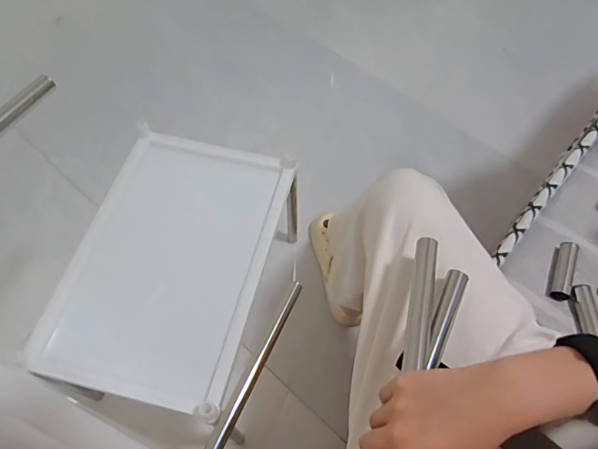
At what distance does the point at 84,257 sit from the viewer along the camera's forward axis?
82.0 centimetres

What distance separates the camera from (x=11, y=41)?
4.675ft

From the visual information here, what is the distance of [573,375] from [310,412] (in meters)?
0.640

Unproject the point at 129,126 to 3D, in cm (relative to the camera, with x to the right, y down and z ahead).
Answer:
(-53.0, -30.6, 147.3)

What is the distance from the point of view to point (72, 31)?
142.9cm

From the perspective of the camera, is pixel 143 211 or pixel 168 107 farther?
pixel 168 107

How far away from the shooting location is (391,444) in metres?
0.354

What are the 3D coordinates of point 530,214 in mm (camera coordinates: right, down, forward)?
(315, -14, 640)

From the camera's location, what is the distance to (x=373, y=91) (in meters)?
1.381

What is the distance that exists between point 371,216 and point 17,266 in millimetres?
971

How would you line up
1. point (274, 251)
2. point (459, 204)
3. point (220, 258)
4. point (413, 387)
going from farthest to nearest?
point (459, 204) → point (274, 251) → point (220, 258) → point (413, 387)

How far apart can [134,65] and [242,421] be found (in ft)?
3.645

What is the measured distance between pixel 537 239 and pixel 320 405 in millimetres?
515

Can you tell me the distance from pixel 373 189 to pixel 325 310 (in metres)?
0.496

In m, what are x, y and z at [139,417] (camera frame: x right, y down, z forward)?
(-0.269, 0.326, 0.796)

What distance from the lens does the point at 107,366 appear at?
2.609ft

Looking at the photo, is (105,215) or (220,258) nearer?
(105,215)

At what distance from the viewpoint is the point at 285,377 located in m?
0.913

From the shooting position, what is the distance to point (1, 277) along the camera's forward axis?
113.2 centimetres

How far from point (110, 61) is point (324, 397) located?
1.173 m

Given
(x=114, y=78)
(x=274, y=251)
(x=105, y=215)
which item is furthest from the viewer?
(x=114, y=78)

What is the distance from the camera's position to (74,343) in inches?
30.67

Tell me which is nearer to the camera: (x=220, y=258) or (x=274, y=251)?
(x=220, y=258)
